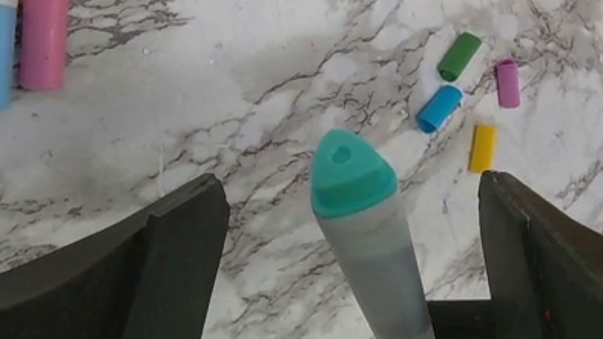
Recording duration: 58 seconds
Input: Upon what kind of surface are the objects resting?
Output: A white surface with grey marble-like veining
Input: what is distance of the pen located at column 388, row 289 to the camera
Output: 10.9 centimetres
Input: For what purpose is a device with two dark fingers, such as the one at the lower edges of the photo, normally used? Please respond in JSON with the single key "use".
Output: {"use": "gripping and picking up objects"}
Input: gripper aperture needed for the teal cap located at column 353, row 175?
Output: 1.2 centimetres
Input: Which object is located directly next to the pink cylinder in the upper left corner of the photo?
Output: A blue cylindrical object is next to the pink cylinder.
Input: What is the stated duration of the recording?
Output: The stated duration of the recording is 58 seconds.
